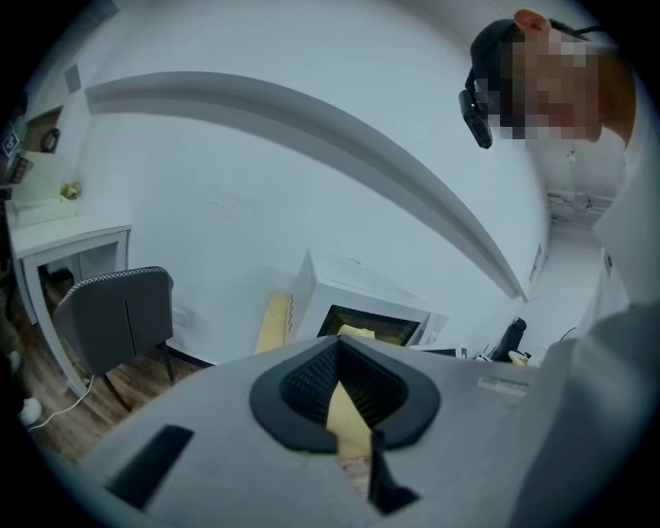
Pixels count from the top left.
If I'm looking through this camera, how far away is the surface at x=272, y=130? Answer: Around 0.523m.
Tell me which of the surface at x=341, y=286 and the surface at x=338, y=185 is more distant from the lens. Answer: Looks like the surface at x=338, y=185.
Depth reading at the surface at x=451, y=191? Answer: It's 0.596m away.
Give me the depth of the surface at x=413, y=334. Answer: It's about 0.383m away.
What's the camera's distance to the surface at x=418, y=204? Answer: Its depth is about 0.755m.
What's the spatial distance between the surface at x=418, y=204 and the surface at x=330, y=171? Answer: 0.497m
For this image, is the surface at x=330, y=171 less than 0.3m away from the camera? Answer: No
